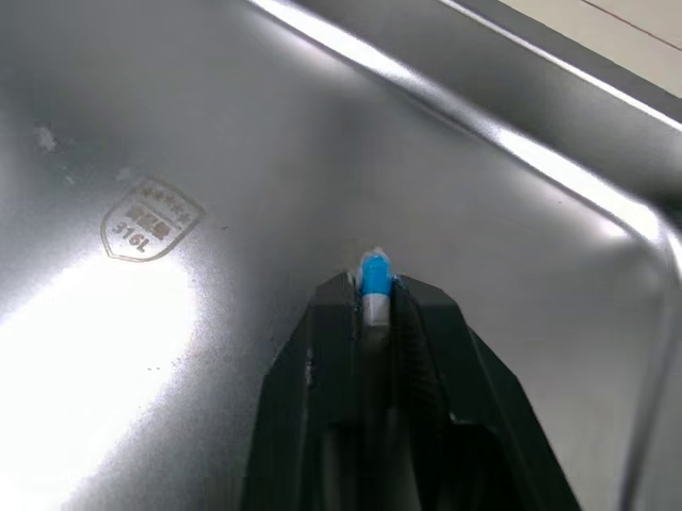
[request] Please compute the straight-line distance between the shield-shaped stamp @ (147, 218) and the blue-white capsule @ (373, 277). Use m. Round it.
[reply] 0.06 m
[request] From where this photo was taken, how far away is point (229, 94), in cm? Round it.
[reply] 13 cm
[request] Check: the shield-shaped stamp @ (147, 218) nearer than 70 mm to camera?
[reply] no
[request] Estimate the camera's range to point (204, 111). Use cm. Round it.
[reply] 13 cm
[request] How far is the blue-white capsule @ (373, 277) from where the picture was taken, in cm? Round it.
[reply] 10 cm
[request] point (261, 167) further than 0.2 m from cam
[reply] no
